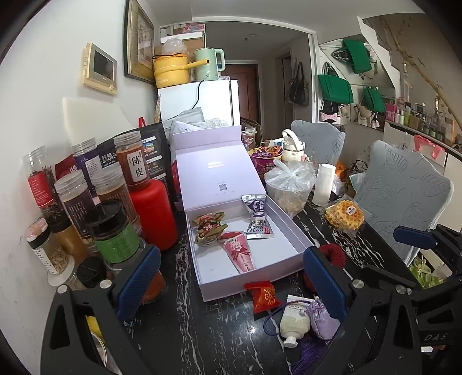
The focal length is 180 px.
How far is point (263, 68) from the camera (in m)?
3.02
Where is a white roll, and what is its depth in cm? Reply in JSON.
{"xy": [323, 185], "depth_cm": 47.3}
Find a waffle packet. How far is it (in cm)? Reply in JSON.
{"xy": [345, 215], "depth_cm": 37.6}
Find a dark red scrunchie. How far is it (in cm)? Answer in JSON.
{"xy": [332, 254], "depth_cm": 29.0}
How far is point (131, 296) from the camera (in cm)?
6.7
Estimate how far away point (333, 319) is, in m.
0.18
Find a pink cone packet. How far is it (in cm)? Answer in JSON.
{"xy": [238, 254], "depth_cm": 35.6}
